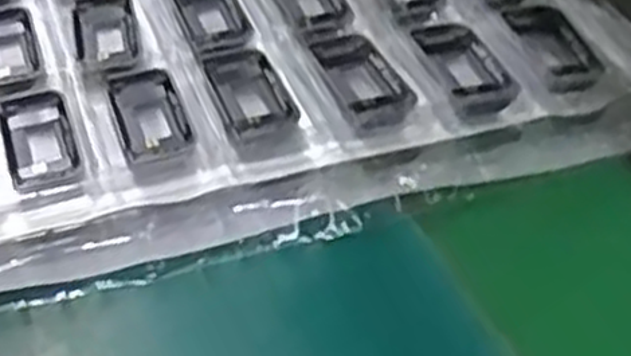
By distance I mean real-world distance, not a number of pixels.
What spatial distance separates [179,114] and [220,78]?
4.1 centimetres

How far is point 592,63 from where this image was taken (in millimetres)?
555

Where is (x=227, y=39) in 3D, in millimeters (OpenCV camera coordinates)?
(-51, -79, 557)

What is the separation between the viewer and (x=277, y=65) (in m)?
0.551

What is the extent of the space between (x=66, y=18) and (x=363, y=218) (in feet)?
0.739

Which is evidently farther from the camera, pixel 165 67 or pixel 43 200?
pixel 165 67

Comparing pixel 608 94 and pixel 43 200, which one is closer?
pixel 43 200

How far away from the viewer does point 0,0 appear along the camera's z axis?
58.4 centimetres

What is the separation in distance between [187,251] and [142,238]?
0.085ft

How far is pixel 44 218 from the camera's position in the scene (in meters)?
0.469

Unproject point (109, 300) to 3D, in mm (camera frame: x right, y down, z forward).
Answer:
(-102, 60, 473)

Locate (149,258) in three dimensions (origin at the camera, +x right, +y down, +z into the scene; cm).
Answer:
(-8.4, 4.1, 48.8)

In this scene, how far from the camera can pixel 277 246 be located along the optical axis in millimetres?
497

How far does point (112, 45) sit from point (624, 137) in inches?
11.74

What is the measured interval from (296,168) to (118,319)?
117 mm

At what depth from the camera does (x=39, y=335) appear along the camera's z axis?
46.1 centimetres

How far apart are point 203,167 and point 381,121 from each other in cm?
9.7

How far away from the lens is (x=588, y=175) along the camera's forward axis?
23.01 inches

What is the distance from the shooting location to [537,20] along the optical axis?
1.946 feet

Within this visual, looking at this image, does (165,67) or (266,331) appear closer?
(266,331)

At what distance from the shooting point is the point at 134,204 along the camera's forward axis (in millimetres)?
480
